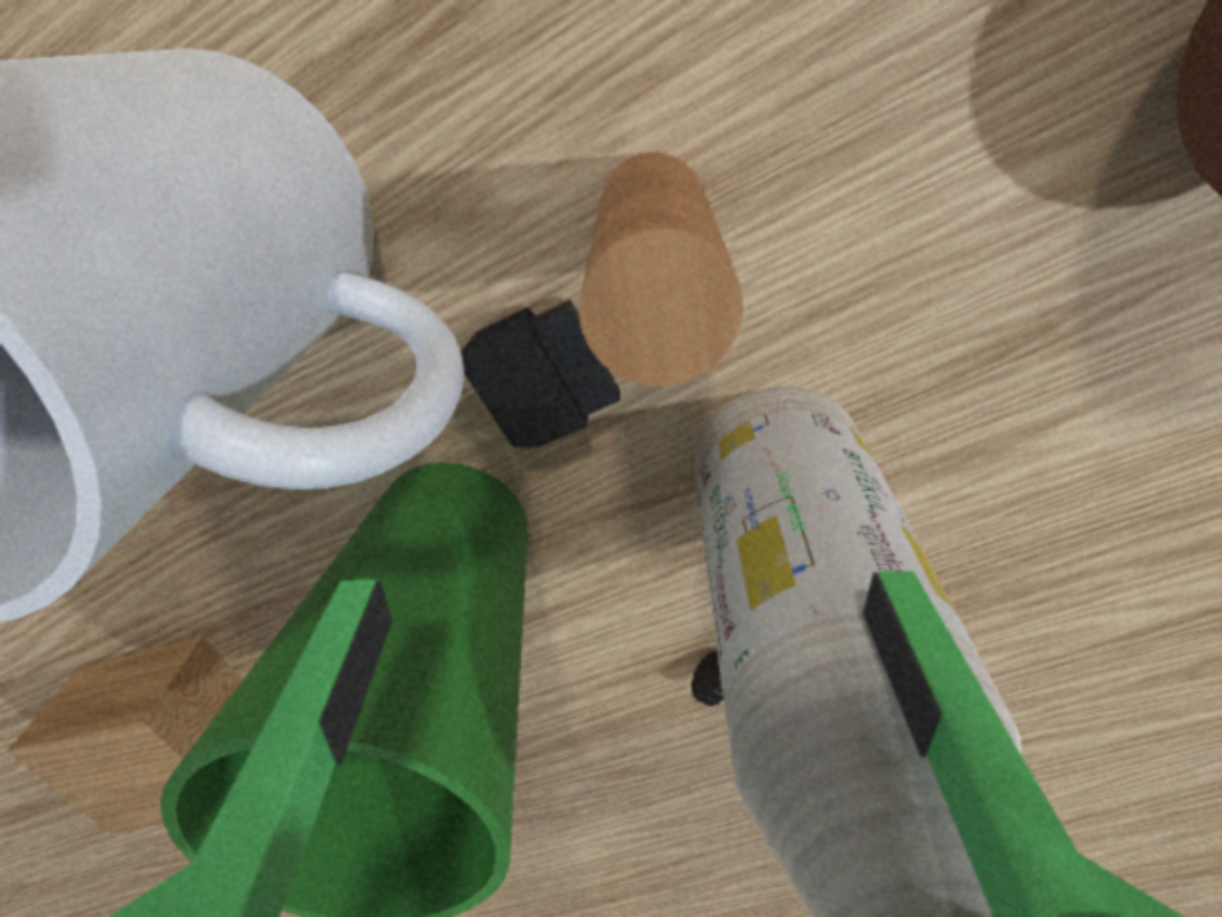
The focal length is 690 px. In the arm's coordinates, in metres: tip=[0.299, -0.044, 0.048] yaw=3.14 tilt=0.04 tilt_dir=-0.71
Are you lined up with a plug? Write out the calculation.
Plug: pixel (537, 375)
Spot straight below the gripper: (630, 365)
Gap right in the picture ≈ -0.025 m
Gap up in the picture ≈ 0.003 m
Picture right, in the arm's axes = (cos(yaw), sin(yaw)) = (cos(3.14), sin(3.14)) = (-1.000, 0.002)
Picture up, in the arm's axes = (-sin(yaw), cos(yaw)) = (-0.002, -1.000)
Move = gap right × picture right + gap up × picture up = -0.025 × (-1.000, 0.002) + 0.003 × (-0.002, -1.000) = (0.025, -0.003) m
New position = tip + move = (0.299, -0.044) + (0.025, -0.003) = (0.324, -0.047) m
Distance to move = √(0.025² + (-0.003)²) = 0.025 m
Lined up (within 0.02 m)? 0.025 ≥ 0.02, so no
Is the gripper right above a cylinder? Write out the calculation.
Cylinder: pixel (657, 276)
Spot straight below the gripper: (630, 365)
Gap right in the picture ≈ 0.006 m
Gap up in the picture ≈ 0.050 m
Picture right, in the arm's axes = (cos(yaw), sin(yaw)) = (cos(3.14), sin(3.14)) = (-1.000, 0.002)
Picture up, in the arm's axes = (-sin(yaw), cos(yaw)) = (-0.002, -1.000)
Move = gap right × picture right + gap up × picture up = 0.006 × (-1.000, 0.002) + 0.050 × (-0.002, -1.000) = (-0.006, -0.050) m
New position = tip + move = (0.299, -0.044) + (-0.006, -0.050) = (0.293, -0.094) m
Distance to move = √((-0.006)² + (-0.050)²) = 0.050 m
Lined up (within 0.02 m)? 0.050 ≥ 0.02, so no
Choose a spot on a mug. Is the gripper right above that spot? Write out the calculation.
Mug: pixel (176, 298)
Spot straight below the gripper: (630, 365)
Gap right in the picture ≈ -0.067 m
Gap up in the picture ≈ 0.051 m
Picture right, in the arm's axes = (cos(yaw), sin(yaw)) = (cos(3.14), sin(3.14)) = (-1.000, 0.002)
Picture up, in the arm's axes = (-sin(yaw), cos(yaw)) = (-0.002, -1.000)
Move = gap right × picture right + gap up × picture up = -0.067 × (-1.000, 0.002) + 0.051 × (-0.002, -1.000) = (0.067, -0.051) m
New position = tip + move = (0.299, -0.044) + (0.067, -0.051) = (0.366, -0.095) m
Distance to move = √(0.067² + (-0.051)²) = 0.084 m
Lined up (within 0.02 m)? 0.084 ≥ 0.02, so no
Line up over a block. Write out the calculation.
Block: pixel (126, 730)
Spot straight below the gripper: (630, 365)
Gap right in the picture ≈ -0.174 m
Gap up in the picture ≈ -0.117 m
Picture right, in the arm's axes = (cos(yaw), sin(yaw)) = (cos(3.14), sin(3.14)) = (-1.000, 0.002)
Picture up, in the arm's axes = (-sin(yaw), cos(yaw)) = (-0.002, -1.000)
Move = gap right × picture right + gap up × picture up = -0.174 × (-1.000, 0.002) + (-0.117) × (-0.002, -1.000) = (0.174, 0.117) m
New position = tip + move = (0.299, -0.044) + (0.174, 0.117) = (0.473, 0.073) m
Distance to move = √(0.174² + 0.117²) = 0.210 m
Lined up to begin with (within 0.02 m)? 0.210 ≥ 0.02, so no
